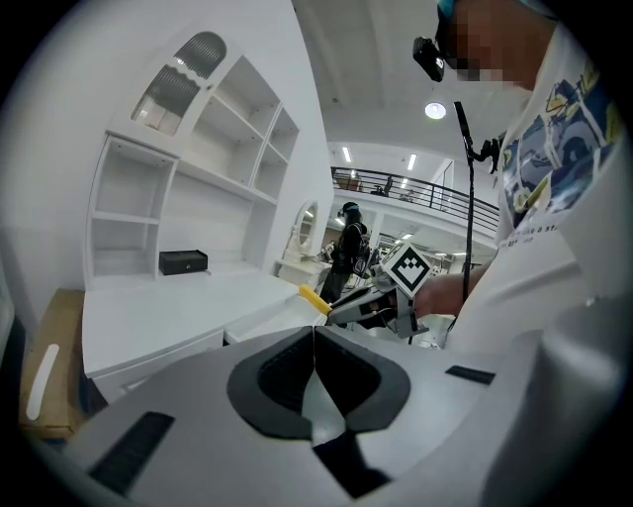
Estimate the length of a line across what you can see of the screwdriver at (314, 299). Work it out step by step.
Physical size ≈ 7.3 cm
Endpoints: (299, 286), (329, 312)
Size in the image = sqrt((329 - 299)^2 + (312 - 286)^2) = 40 px
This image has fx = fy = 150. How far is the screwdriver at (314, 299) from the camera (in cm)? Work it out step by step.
Distance = focal length * physical size / size in the image = 150 * 7.3 / 40 = 27.4 cm
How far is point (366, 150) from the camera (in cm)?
386.1
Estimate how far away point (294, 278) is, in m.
1.550
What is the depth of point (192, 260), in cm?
62.7
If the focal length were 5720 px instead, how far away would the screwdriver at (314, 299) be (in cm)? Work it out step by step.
Distance = focal length * physical size / size in the image = 5720 * 7.3 / 40 = 1043.9 cm
